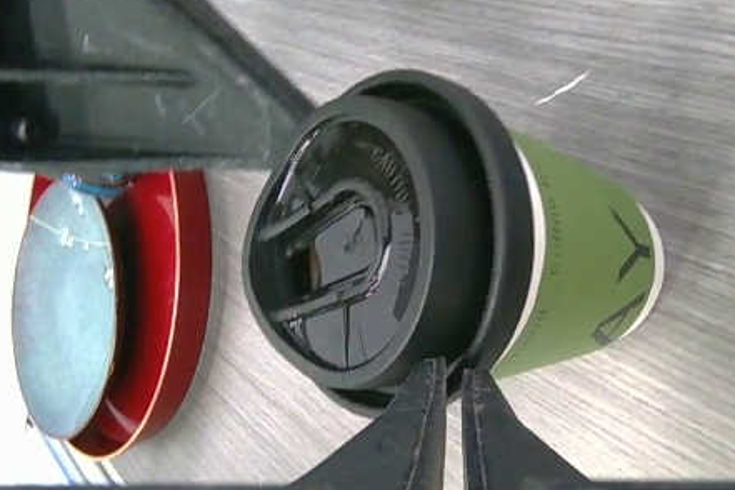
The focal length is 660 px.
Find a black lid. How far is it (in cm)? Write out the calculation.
Pixel: (367, 249)
Edges: (368, 97), (368, 389)
Apparent size = 389 - 97 = 292 px
Actual size ≈ 6.6 cm
Distance = focal length × actual size / apparent size = 660 × 6.6 / 292 = 14.9 cm
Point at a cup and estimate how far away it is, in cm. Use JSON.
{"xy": [419, 232], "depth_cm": 14.0}
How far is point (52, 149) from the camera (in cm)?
16.7
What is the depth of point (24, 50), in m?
0.158
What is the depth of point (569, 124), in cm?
25.7
